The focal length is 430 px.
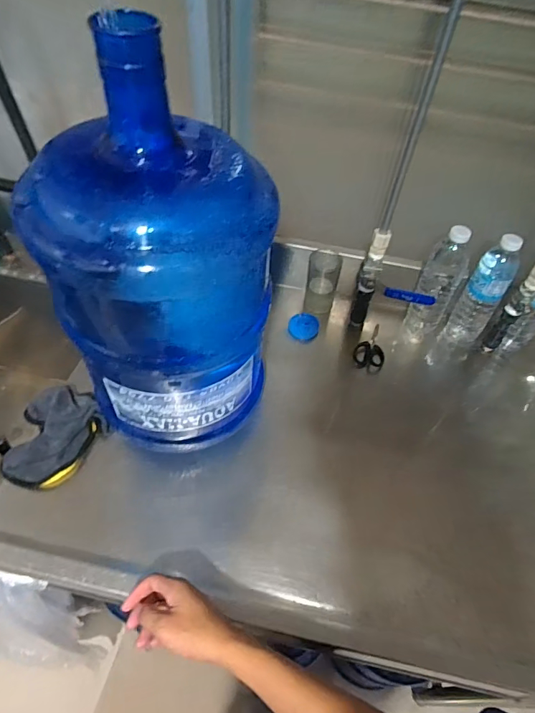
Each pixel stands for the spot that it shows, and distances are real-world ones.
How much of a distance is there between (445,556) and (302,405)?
40.8 centimetres

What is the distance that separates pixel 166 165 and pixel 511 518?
2.007ft

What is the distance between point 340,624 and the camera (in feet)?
1.66

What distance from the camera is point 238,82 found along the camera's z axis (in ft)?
2.36

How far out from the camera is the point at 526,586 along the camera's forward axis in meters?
0.54

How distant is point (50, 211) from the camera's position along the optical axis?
39.8 cm

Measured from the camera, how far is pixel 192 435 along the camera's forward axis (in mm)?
609

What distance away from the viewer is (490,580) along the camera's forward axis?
1.773ft

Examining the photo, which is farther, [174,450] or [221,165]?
[174,450]

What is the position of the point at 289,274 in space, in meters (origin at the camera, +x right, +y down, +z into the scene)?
(0.043, -0.160, 0.858)

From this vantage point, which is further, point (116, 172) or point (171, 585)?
point (171, 585)

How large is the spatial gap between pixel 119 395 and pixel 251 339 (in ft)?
0.57

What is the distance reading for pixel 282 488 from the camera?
649mm

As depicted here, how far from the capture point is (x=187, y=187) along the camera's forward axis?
433mm

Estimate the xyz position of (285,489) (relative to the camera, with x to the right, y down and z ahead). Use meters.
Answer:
(0.026, 0.201, 0.643)

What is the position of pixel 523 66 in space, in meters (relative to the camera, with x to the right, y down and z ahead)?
(0.464, -0.526, 0.796)

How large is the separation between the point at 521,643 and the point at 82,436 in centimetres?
63.9

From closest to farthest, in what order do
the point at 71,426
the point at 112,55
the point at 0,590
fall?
the point at 112,55, the point at 71,426, the point at 0,590

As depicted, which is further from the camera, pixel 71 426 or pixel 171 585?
pixel 71 426

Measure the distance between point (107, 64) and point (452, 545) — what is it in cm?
64.4

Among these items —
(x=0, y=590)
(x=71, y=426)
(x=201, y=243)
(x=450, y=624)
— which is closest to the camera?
(x=201, y=243)

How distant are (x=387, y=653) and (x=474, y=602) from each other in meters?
0.13

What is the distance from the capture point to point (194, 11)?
639 millimetres
